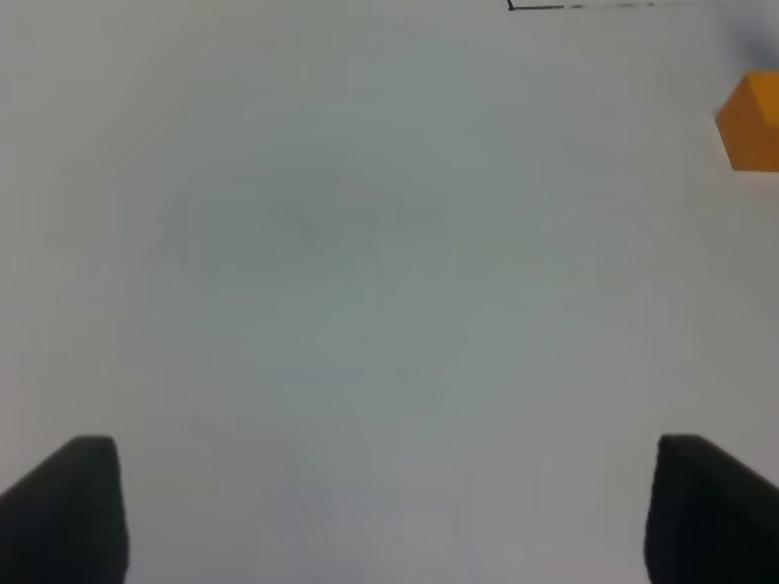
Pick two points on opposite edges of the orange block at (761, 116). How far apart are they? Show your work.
Actual span ≈ 5.1 cm
Edge pixels: (761, 72), (761, 170)
Span in the image = 170 - 72 = 98 px
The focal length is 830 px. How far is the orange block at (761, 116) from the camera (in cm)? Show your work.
Distance from the camera = focal length * actual span / span in the image = 830 * 5.1 / 98 = 43.2 cm
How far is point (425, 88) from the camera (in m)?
0.47
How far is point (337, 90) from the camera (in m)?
0.46
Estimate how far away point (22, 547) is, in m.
0.09
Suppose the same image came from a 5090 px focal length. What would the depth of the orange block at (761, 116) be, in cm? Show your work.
Distance from the camera = focal length * actual span / span in the image = 5090 * 5.1 / 98 = 264.9 cm
